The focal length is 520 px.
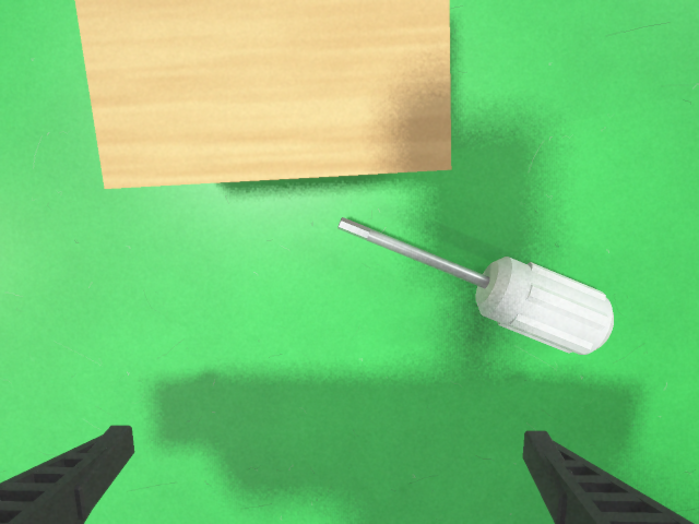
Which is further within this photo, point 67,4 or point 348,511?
point 348,511

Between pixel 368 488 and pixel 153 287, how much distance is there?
111 mm

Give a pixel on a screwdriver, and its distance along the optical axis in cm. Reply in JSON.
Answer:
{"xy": [521, 296], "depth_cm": 16.2}

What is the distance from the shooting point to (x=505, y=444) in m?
0.197

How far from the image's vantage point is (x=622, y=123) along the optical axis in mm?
171

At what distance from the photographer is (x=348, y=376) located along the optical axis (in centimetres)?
19.1

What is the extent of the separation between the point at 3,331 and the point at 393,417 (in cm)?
14.5

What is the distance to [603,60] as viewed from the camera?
167mm

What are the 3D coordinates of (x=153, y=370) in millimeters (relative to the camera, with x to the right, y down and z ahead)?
(-72, 40, 191)

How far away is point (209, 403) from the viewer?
0.636 ft

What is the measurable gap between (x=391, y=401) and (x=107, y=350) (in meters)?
0.105

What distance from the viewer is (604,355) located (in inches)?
7.45

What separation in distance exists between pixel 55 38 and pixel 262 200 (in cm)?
8.2

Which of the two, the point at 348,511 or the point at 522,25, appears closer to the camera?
the point at 522,25

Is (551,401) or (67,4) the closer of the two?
(67,4)

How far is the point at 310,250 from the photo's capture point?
18.1 centimetres

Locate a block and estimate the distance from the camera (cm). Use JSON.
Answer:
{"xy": [267, 88], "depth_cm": 10.2}

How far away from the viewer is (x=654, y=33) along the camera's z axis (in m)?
0.165

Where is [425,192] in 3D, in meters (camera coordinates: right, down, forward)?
(0.026, -0.023, 0.177)
